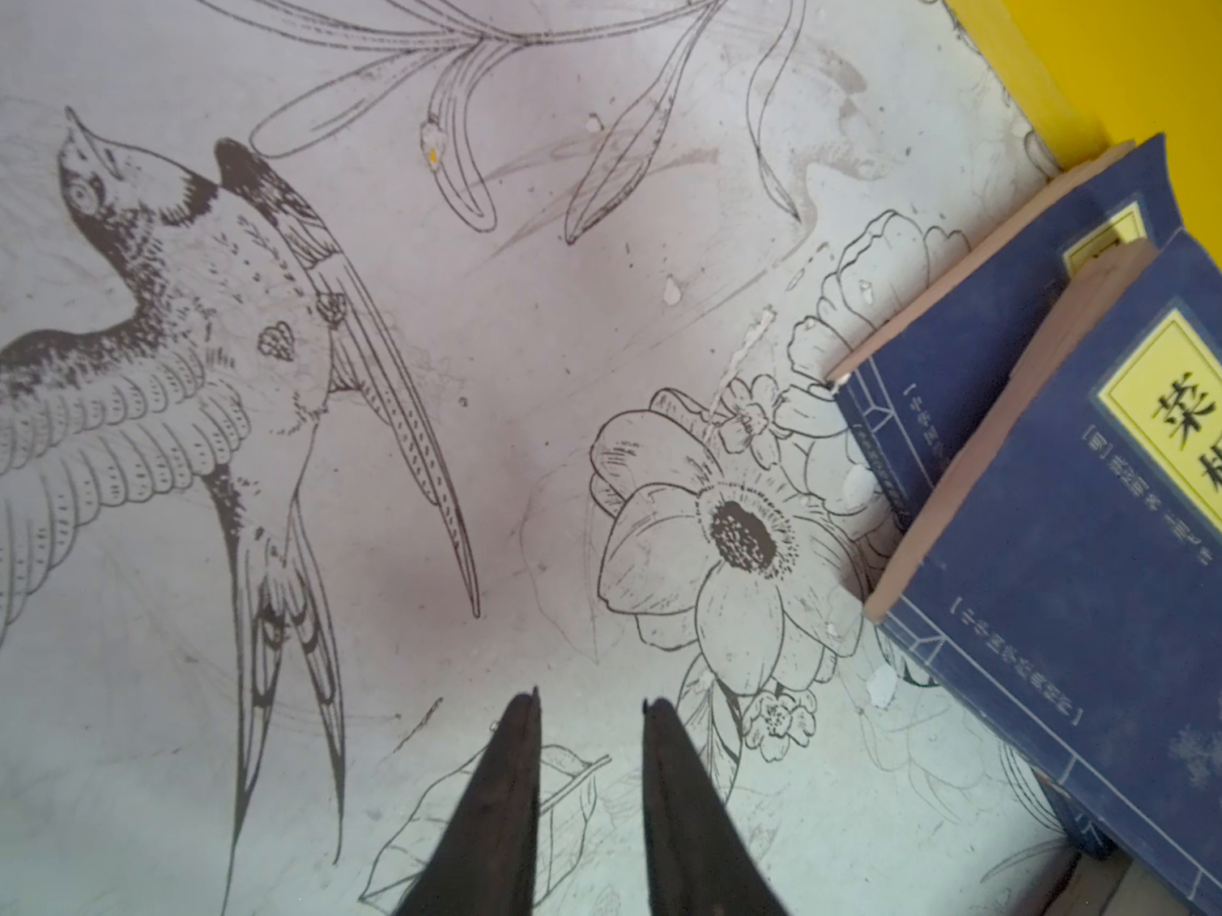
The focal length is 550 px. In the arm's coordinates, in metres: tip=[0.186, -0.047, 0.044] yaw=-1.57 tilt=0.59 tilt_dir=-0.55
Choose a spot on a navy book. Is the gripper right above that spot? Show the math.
Navy book: pixel (920, 384)
Spot straight below the gripper: (529, 650)
Error right in the picture ≈ 0.113 m
Error up in the picture ≈ 0.063 m
Picture right, in the arm's axes = (cos(yaw), sin(yaw)) = (cos(-1.57), sin(-1.57)) = (0.001, -1.000)
Picture up, in the arm's axes = (-sin(yaw), cos(yaw)) = (1.000, 0.001)
Move = error right × picture right + error up × picture up = 0.113 × (0.001, -1.000) + 0.063 × (1.000, 0.001) = (0.063, -0.113) m
Target = tip + move = (0.186, -0.047) + (0.063, -0.113) = (0.249, -0.160) m
Distance to move = √(0.063² + (-0.113)²) = 0.129 m
Lined up (within 0.02 m)? 0.129 ≥ 0.02, so no
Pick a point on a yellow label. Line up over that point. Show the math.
Yellow label: pixel (1173, 394)
Spot straight below the gripper: (529, 650)
Error right in the picture ≈ 0.176 m
Error up in the picture ≈ 0.059 m
Picture right, in the arm's axes = (cos(yaw), sin(yaw)) = (cos(-1.57), sin(-1.57)) = (0.001, -1.000)
Picture up, in the arm's axes = (-sin(yaw), cos(yaw)) = (1.000, 0.001)
Move = error right × picture right + error up × picture up = 0.176 × (0.001, -1.000) + 0.059 × (1.000, 0.001) = (0.059, -0.176) m
Target = tip + move = (0.186, -0.047) + (0.059, -0.176) = (0.245, -0.223) m
Distance to move = √(0.059² + (-0.176)²) = 0.186 m
Lined up before the move (within 0.02 m)? 0.186 ≥ 0.02, so no
